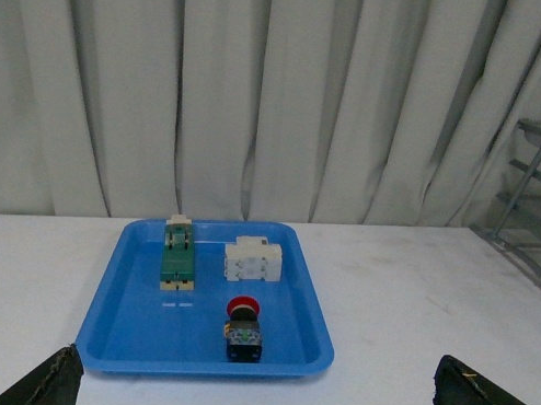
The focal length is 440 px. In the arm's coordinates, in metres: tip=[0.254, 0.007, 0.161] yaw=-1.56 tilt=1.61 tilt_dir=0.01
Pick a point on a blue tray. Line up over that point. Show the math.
Blue tray: pixel (142, 330)
Where the gripper would land: below the image
Error right in the image ≈ -0.082 m
Error up in the image ≈ 0.337 m
Image right, in the arm's axes = (cos(yaw), sin(yaw)) = (cos(-1.56), sin(-1.56)) = (0.011, -1.000)
Image up, in the arm's axes = (-sin(yaw), cos(yaw)) = (1.000, 0.011)
Move = error right × image right + error up × image up = -0.082 × (0.011, -1.000) + 0.337 × (1.000, 0.011) = (0.336, 0.086) m
New position = tip + move = (0.254, 0.007) + (0.336, 0.086) = (0.590, 0.093) m
Distance to move = √(0.336² + 0.086²) = 0.347 m
Lined up to begin with (within 0.02 m)? 0.347 ≥ 0.02, so no
